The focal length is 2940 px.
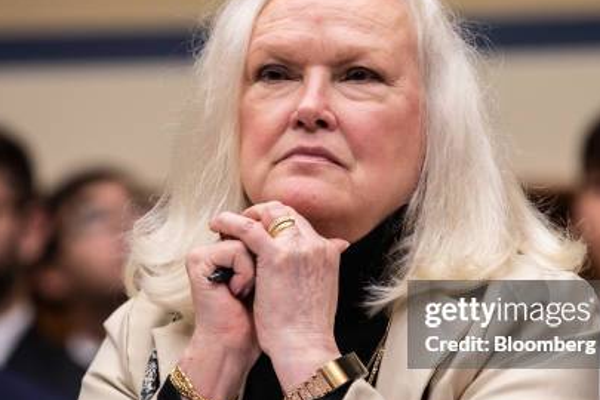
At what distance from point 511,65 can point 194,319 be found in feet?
28.1

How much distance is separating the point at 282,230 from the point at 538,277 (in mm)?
398

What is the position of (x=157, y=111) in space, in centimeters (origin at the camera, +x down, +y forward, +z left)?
(-40, 1331, 64)

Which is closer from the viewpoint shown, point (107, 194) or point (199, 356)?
point (199, 356)

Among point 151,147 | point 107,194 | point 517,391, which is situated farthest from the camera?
point 151,147

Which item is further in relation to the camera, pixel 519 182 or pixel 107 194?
pixel 107 194

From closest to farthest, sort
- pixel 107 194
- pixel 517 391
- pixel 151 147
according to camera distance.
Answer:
pixel 517 391
pixel 107 194
pixel 151 147

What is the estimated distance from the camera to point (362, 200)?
4.42m

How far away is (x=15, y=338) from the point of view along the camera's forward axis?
9662 mm

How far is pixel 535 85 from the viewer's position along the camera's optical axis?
1285 centimetres

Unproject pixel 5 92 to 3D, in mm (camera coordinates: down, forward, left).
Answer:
(-494, 13540, 1356)

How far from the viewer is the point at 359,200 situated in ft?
14.5

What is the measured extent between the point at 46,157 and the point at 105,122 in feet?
1.04

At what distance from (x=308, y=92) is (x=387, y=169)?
170 mm

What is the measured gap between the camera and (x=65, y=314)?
11.1 meters

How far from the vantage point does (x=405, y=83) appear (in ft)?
14.8

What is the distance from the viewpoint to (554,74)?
12.8 metres

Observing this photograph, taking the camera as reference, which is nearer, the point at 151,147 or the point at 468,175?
the point at 468,175

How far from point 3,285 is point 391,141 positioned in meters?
5.46

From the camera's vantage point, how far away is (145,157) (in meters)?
13.4

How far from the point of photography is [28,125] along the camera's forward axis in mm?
13468

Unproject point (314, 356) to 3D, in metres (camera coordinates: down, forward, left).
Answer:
(0.21, 3.92, -0.02)

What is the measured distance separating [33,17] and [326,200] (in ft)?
30.8
